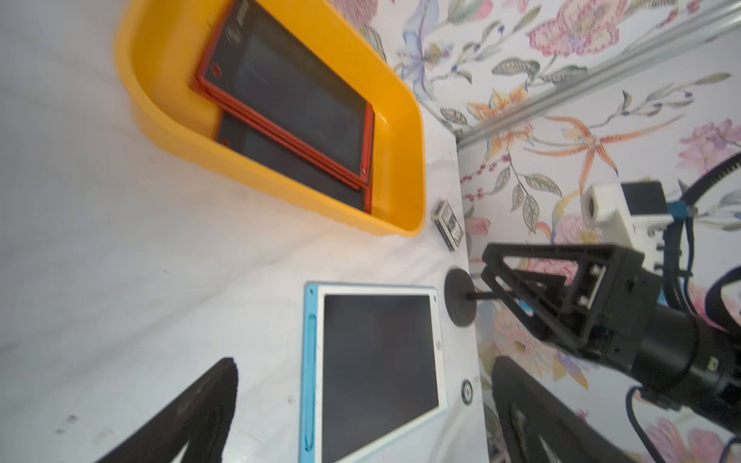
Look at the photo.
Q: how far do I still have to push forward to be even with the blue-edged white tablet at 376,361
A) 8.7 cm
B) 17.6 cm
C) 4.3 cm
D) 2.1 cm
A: B
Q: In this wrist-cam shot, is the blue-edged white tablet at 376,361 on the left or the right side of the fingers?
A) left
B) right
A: B
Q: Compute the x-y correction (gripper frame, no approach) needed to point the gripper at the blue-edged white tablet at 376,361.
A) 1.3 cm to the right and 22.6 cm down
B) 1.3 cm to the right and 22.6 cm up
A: A
